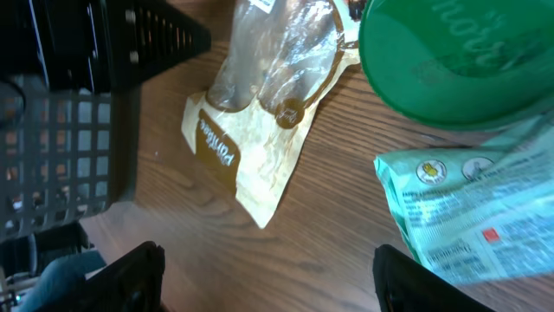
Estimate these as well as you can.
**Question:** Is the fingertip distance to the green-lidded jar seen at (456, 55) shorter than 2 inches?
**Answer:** Nope

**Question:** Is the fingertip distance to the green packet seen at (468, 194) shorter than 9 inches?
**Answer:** Yep

